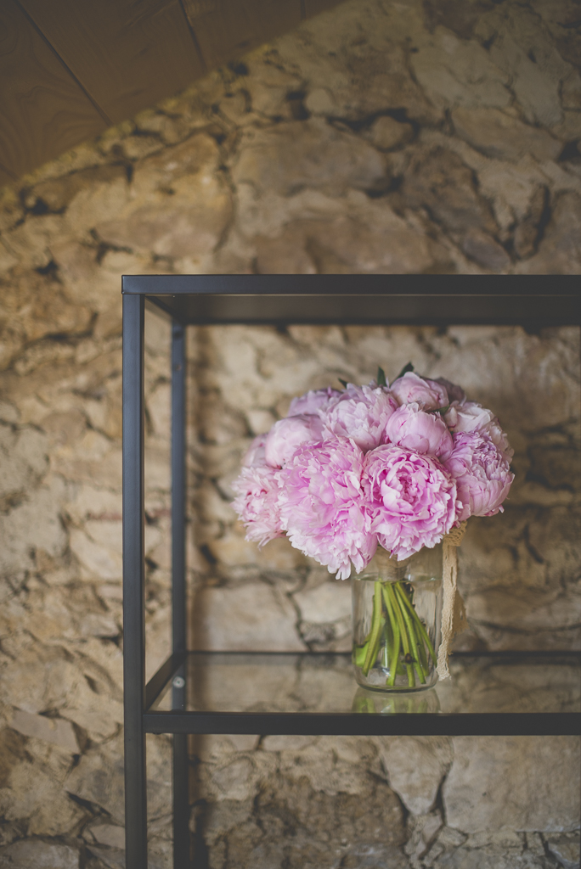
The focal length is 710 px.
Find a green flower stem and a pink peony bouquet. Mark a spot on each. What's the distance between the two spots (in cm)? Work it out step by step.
Green flower stem: at (402, 632), depth ≈ 72.0 cm
Pink peony bouquet: at (373, 471), depth ≈ 60.4 cm
Gap across the image ≈ 17.4 cm
Depth gap = 72.0 - 60.4 = 11.6 cm
Total distance = √(gap across the image² + depth gap²) = √(17.4² + 11.6²) = 20.9 cm
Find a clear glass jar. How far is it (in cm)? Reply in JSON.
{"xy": [397, 621], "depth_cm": 71.8}
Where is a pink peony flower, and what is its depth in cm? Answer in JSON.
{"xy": [326, 506], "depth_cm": 61.7}
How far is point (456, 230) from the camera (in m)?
0.880
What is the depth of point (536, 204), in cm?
87.7
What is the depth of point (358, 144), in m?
0.882
